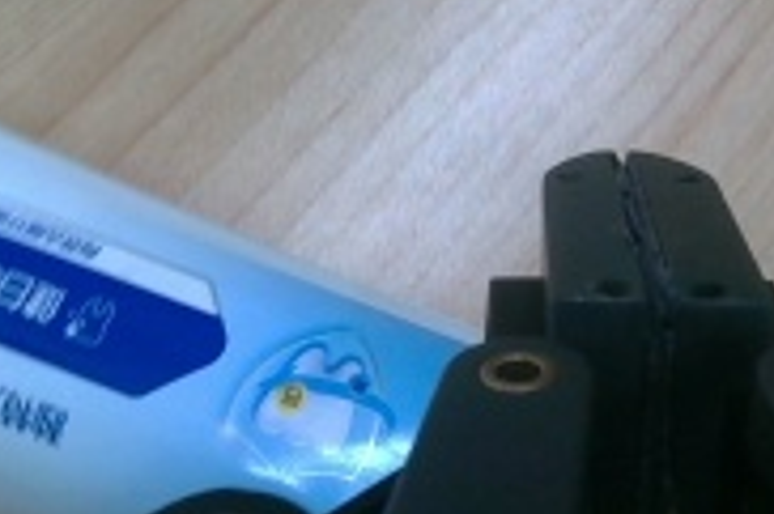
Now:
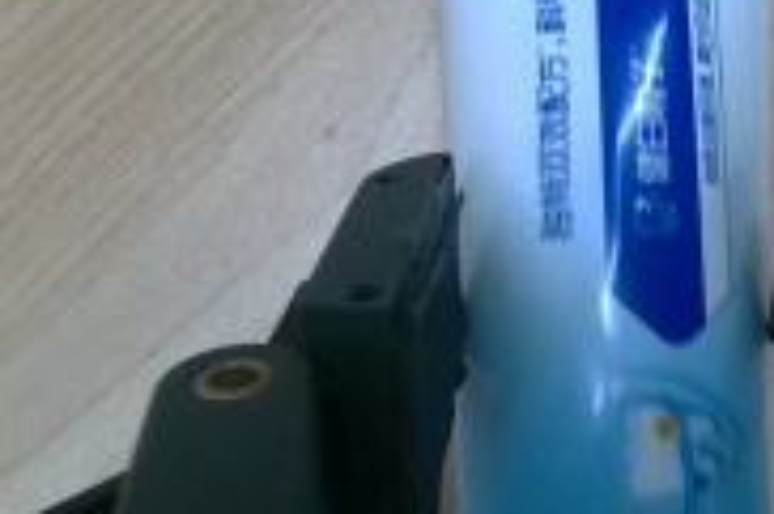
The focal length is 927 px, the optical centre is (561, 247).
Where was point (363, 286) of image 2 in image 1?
on the gripper
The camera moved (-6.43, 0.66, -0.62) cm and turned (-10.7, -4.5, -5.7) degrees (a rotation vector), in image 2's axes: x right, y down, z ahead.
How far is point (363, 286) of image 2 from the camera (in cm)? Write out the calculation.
Same point in image 1: it moves with the camera, so can't triangulate
Depth ≈ 7.9 cm
